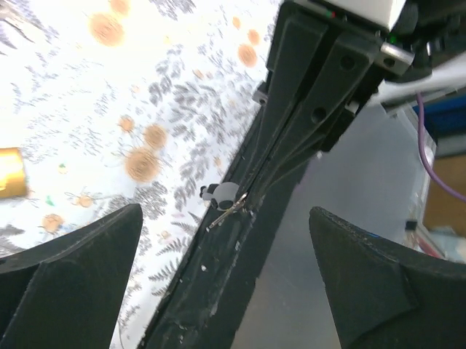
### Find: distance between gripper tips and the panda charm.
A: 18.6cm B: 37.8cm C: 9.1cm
C

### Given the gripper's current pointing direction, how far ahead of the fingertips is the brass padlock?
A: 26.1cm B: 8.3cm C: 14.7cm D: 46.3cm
B

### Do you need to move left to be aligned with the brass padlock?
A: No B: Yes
B

